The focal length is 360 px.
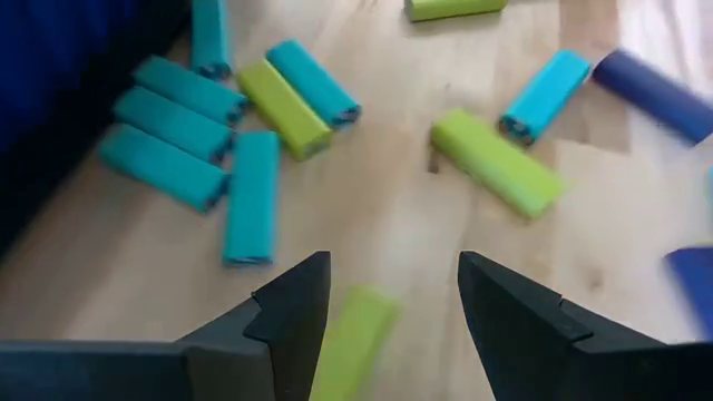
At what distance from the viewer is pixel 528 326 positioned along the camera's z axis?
2.71 inches

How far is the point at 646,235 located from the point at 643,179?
36 mm

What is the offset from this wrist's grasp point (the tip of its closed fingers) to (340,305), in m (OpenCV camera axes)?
(-0.019, 0.030, 0.064)

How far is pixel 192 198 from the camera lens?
0.619ft

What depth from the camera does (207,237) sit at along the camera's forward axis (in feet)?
0.624

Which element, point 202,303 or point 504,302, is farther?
point 202,303

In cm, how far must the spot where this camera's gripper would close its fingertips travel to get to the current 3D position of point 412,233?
8.9

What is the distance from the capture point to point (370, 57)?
25.8cm

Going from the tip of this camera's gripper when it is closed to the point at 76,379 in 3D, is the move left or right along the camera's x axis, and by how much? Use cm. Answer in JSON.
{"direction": "left", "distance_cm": 3.8}

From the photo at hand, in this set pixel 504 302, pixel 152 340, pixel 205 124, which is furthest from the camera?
pixel 205 124

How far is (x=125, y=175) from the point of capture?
207mm

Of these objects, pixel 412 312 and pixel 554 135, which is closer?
pixel 412 312

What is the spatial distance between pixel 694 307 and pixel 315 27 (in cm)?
28.3

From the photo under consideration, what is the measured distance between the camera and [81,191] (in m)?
0.201

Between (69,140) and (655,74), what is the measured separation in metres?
0.347

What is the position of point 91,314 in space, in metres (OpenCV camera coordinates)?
(-0.127, 0.053, 0.169)

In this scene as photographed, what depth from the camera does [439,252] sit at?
19.1cm

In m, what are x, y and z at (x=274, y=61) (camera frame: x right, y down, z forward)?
(-0.054, -0.090, 0.228)

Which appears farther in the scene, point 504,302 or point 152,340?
point 152,340

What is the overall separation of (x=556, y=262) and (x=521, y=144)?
2.77 inches

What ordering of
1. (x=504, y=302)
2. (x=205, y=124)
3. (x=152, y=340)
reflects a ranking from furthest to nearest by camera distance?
(x=205, y=124) → (x=152, y=340) → (x=504, y=302)

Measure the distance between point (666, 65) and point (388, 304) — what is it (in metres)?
0.256

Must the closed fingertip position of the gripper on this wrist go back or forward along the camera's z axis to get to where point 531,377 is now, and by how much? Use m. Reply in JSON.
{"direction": "back", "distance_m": 0.041}

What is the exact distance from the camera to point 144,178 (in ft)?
0.645

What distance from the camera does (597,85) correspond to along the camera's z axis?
0.787ft

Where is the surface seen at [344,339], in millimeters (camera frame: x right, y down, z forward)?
(-7, 62, 164)

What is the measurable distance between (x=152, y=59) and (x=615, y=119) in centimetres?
30.1
